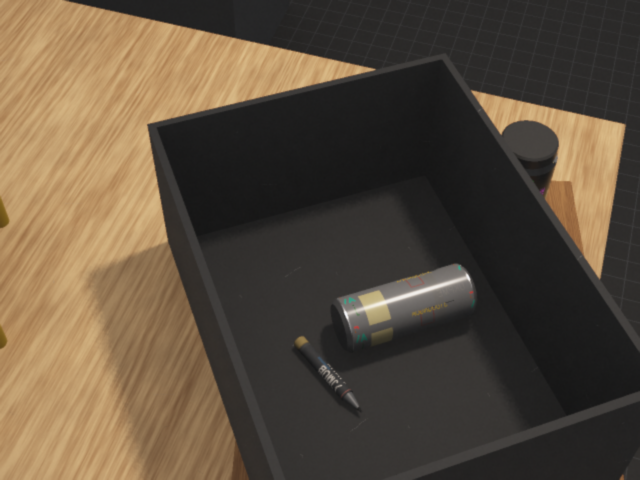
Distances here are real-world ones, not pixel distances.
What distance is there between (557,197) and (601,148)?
9.9 centimetres

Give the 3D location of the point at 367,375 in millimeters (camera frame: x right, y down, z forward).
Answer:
(45, 128, 894)

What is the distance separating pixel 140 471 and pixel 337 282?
0.887 ft

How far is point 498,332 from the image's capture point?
0.927m

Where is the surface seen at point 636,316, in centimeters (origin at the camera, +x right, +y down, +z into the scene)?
(61.0, 14.7, 182.6)

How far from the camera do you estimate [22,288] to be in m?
0.957

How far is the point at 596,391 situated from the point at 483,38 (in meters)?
1.671

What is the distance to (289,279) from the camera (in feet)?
3.161

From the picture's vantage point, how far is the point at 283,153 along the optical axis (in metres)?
0.948

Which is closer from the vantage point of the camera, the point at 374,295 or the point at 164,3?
the point at 374,295

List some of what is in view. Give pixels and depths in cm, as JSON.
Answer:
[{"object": "marker", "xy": [326, 372], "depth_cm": 88.1}]

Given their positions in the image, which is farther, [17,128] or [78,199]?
[17,128]

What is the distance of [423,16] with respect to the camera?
94.20 inches

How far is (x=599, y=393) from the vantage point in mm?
797

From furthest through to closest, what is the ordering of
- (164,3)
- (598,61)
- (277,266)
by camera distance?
1. (598,61)
2. (164,3)
3. (277,266)

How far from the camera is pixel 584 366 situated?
81.0 centimetres

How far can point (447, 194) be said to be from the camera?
1007 mm

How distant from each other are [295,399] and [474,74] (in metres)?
1.534
